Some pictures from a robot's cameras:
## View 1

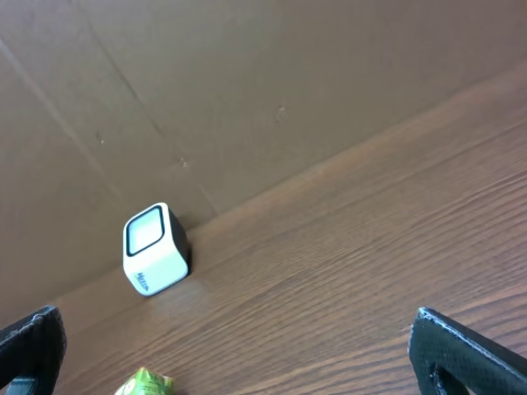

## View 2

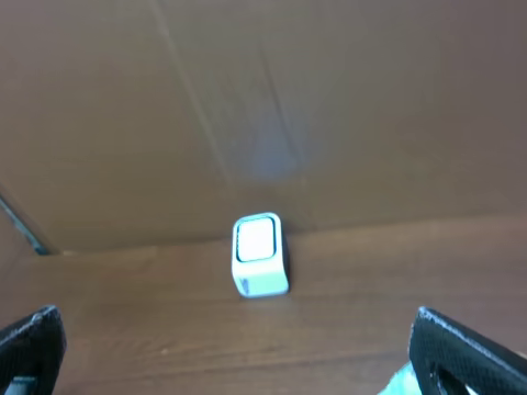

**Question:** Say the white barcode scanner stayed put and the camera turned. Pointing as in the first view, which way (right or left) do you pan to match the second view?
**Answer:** Left.

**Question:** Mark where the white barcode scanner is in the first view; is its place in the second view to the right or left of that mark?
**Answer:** Right.

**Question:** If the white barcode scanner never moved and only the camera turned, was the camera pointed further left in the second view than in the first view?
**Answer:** Yes.

